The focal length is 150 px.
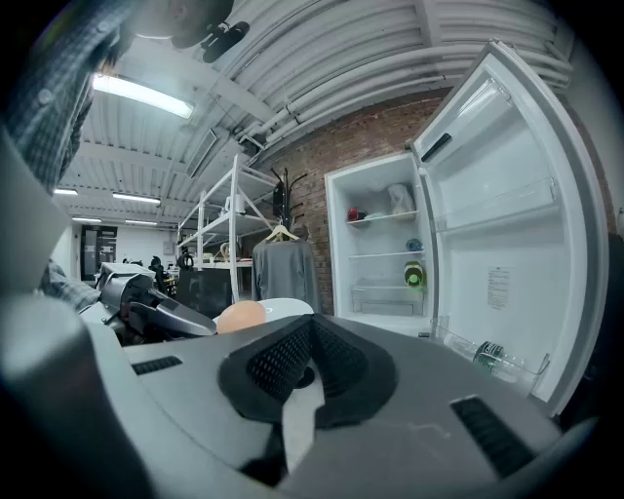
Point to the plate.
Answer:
[288, 306]

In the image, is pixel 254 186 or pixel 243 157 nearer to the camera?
pixel 254 186

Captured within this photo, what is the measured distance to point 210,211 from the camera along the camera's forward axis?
1.840m

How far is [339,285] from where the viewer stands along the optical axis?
698 millimetres

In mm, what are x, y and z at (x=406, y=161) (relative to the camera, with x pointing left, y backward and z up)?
(-421, -549, 385)

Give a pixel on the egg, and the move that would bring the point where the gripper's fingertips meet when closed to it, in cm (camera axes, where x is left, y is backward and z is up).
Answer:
(242,317), offset (7.1, -3.8, -2.5)

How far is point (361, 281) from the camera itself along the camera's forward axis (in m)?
0.978

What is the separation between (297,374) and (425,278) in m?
0.755

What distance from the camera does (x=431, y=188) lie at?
1.300ft

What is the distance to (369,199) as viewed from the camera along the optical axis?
951 mm

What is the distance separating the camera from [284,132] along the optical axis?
1.413 m

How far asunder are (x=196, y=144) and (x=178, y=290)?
7.365ft

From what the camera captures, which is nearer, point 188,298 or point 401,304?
point 401,304

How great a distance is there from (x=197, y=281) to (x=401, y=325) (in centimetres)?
151.4

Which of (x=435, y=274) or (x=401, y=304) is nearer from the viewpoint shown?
(x=435, y=274)

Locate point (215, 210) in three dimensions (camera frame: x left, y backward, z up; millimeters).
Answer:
(1397, -1873, 524)

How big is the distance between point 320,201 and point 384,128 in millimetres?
914

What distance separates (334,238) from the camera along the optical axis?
717 mm

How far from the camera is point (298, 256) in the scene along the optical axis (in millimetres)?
951
